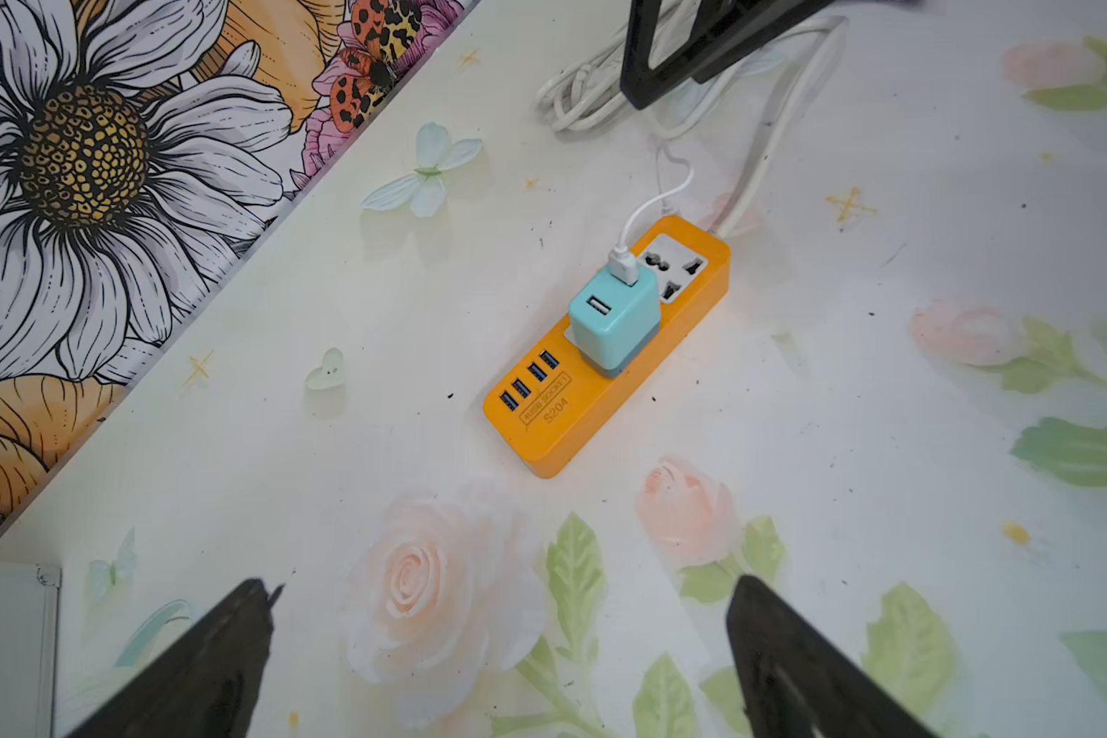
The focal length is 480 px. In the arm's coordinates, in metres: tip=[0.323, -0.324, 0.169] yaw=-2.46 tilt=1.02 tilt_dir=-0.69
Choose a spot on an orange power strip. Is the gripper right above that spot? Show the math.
Orange power strip: pixel (605, 396)
Where the gripper would land: (615, 621)
Error right in the image ≈ 0.009 m (as if seen from straight overhead; perspective puts the point's pixel left of the landing spot)
Error up in the image ≈ 0.098 m
Image right, in the arm's axes = (cos(yaw), sin(yaw)) = (cos(-2.46), sin(-2.46)) = (-0.777, -0.630)
Image up, in the arm's axes = (-sin(yaw), cos(yaw)) = (0.630, -0.777)
Move = error right · image right + error up · image up = 0.009 · (-0.777, -0.630) + 0.098 · (0.630, -0.777) = (0.055, -0.082) m
New position = tip + move = (0.323, -0.324) + (0.055, -0.082) = (0.378, -0.406) m
Length of the move = √(0.055² + (-0.082)²) = 0.099 m
Lined up (within 0.02 m)? 0.099 ≥ 0.02, so no
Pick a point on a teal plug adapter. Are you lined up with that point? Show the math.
Teal plug adapter: pixel (613, 322)
Where the gripper would land: (615, 621)
Error right in the image ≈ 0.021 m
Error up in the image ≈ 0.110 m
Image right, in the arm's axes = (cos(yaw), sin(yaw)) = (cos(-2.46), sin(-2.46)) = (-0.777, -0.630)
Image up, in the arm's axes = (-sin(yaw), cos(yaw)) = (0.630, -0.777)
Move = error right · image right + error up · image up = 0.021 · (-0.777, -0.630) + 0.110 · (0.630, -0.777) = (0.053, -0.099) m
New position = tip + move = (0.323, -0.324) + (0.053, -0.099) = (0.376, -0.423) m
Length of the move = √(0.053² + (-0.099)²) = 0.112 m
Lined up (within 0.02 m)? 0.112 ≥ 0.02, so no
